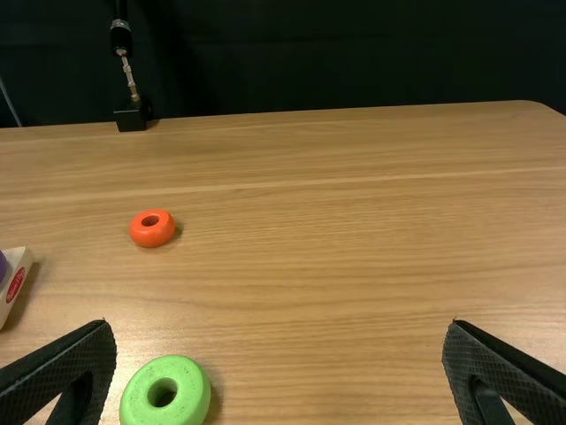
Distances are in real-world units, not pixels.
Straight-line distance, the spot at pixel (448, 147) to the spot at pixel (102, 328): 49.1 cm.
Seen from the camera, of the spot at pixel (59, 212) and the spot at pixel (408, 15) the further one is the spot at pixel (408, 15).
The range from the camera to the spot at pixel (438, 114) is 56.3 cm.
